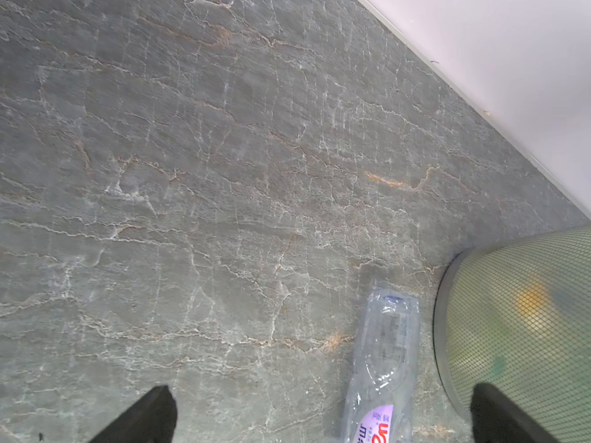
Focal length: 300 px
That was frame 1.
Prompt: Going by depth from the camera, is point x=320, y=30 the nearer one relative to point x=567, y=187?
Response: yes

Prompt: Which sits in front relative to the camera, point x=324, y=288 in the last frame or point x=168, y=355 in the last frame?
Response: point x=168, y=355 in the last frame

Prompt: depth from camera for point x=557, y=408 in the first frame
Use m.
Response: 0.219 m

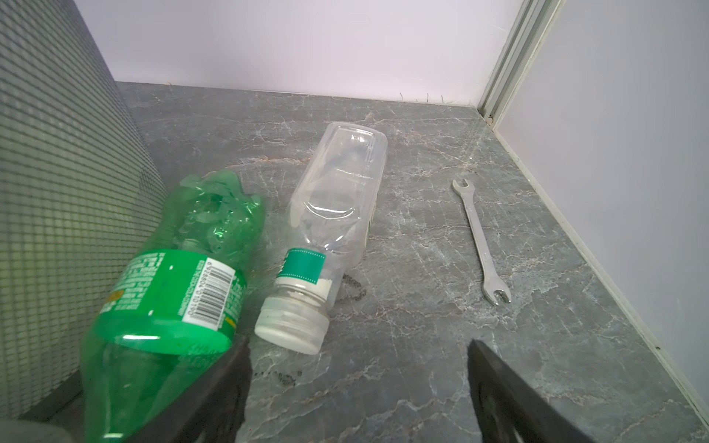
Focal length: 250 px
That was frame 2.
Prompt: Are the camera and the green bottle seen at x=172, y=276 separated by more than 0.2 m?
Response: no

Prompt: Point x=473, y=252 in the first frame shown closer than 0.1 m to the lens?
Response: no

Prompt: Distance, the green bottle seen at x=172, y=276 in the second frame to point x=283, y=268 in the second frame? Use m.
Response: 0.056 m

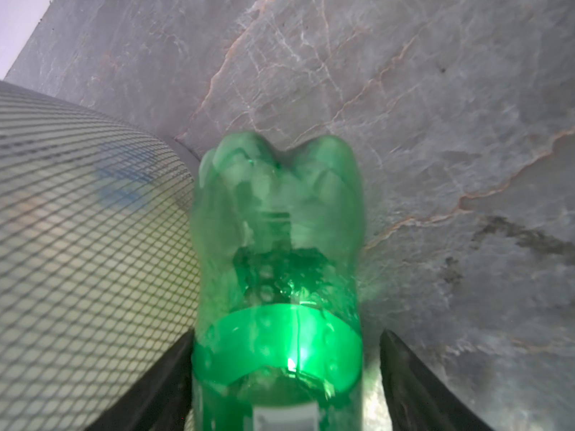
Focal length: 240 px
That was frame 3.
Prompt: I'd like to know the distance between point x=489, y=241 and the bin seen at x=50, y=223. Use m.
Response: 0.144 m

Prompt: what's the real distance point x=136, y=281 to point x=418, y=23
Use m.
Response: 0.141 m

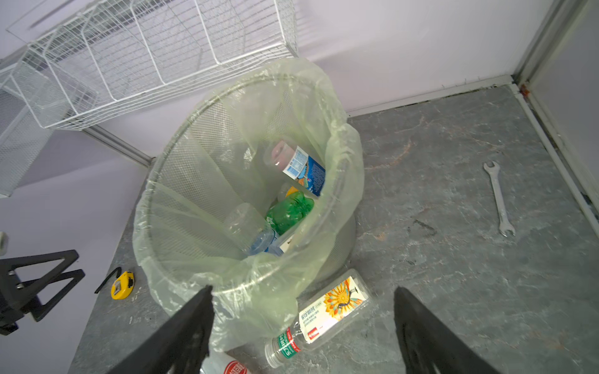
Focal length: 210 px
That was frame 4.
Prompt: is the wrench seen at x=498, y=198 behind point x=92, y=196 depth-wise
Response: no

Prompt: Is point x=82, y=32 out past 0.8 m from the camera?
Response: no

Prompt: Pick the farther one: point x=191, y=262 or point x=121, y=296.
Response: point x=121, y=296

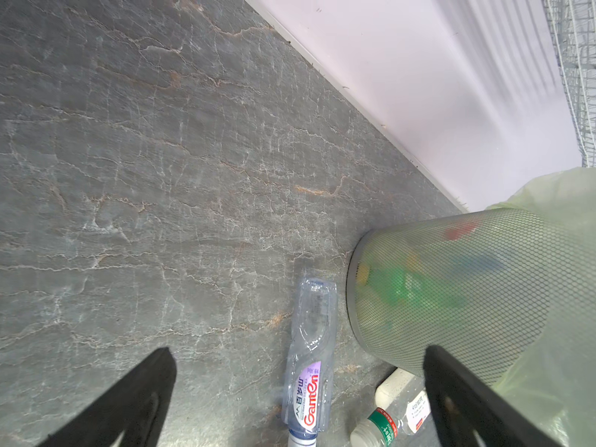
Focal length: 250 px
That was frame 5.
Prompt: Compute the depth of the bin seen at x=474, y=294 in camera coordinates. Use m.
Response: 0.271 m

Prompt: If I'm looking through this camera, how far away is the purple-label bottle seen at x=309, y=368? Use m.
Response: 0.286 m

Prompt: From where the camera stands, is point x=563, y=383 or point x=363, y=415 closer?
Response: point x=563, y=383

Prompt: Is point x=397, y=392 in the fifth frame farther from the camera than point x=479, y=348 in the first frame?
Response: yes

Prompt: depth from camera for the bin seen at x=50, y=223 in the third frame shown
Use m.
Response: 0.073 m

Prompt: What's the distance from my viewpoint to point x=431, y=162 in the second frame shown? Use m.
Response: 0.304 m

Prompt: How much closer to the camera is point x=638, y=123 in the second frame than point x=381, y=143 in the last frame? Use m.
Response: 0.250 m

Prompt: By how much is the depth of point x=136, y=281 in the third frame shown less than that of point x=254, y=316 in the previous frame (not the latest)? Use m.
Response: 0.092 m

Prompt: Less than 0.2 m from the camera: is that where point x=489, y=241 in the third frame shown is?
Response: yes

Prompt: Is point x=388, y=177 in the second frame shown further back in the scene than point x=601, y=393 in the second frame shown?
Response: yes

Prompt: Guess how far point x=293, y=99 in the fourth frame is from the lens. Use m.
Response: 0.271 m

